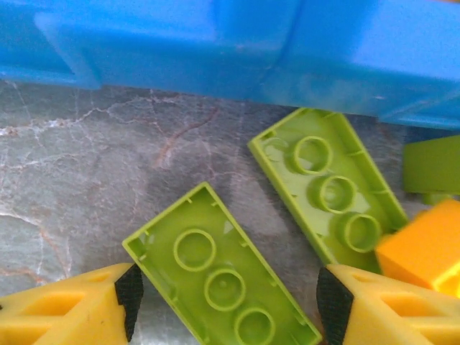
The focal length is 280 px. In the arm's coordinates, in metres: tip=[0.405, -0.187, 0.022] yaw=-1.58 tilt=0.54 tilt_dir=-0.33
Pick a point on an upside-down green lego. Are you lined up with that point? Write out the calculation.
Upside-down green lego: at (223, 276)
Where the gripper would land: (229, 276)
Gap right in the picture ≈ -0.001 m
Gap up in the picture ≈ 0.000 m
Picture right, in the arm's axes = (cos(yaw), sin(yaw)) = (cos(-1.58), sin(-1.58)) = (-0.009, -1.000)
Picture up, in the arm's axes = (-sin(yaw), cos(yaw)) = (1.000, -0.009)
Move = gap right · picture right + gap up · picture up = -0.001 · (-0.009, -1.000) + 0.000 · (1.000, -0.009) = (0.000, 0.001) m
Goal = tip + move = (0.405, -0.187) + (0.000, 0.001) = (0.405, -0.186) m
Distance to move = √(0.000² + 0.001²) = 0.001 m
Lined up (within 0.02 m)? 0.001 < 0.02, so yes
